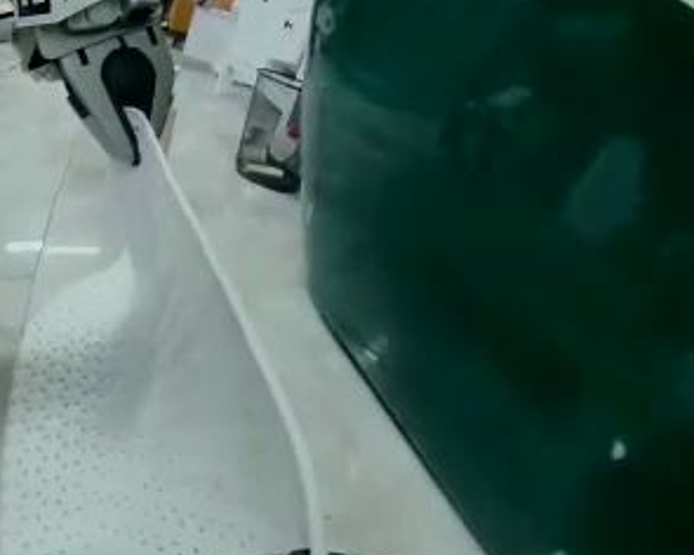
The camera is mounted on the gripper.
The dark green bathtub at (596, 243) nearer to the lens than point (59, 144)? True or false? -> True
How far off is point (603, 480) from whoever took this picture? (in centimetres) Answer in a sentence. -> The camera sees point (603, 480) at a depth of 26.9 cm.
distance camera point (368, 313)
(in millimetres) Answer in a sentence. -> The camera sees point (368, 313) at a depth of 519 mm.
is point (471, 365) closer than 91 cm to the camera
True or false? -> True
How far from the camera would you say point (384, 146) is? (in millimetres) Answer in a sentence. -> The camera sees point (384, 146) at a depth of 456 mm.
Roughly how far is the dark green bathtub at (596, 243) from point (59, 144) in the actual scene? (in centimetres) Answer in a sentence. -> In the real scene, the dark green bathtub at (596, 243) and point (59, 144) are separated by 107.3 cm, point to point.
